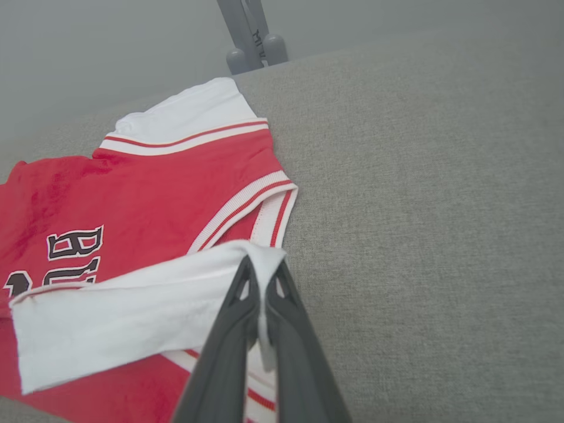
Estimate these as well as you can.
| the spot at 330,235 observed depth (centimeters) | 18.2 |
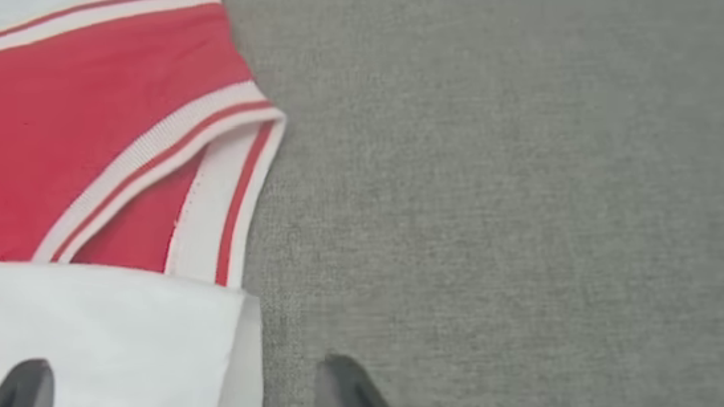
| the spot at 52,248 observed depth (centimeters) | 17.9 |
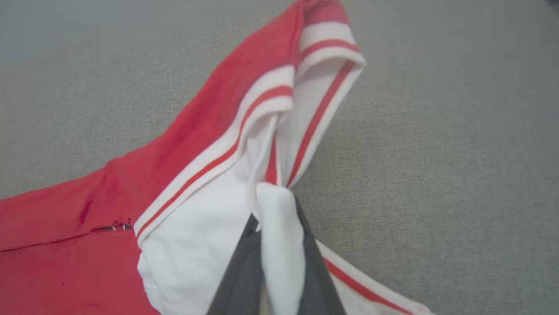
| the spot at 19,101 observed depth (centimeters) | 34.2 |
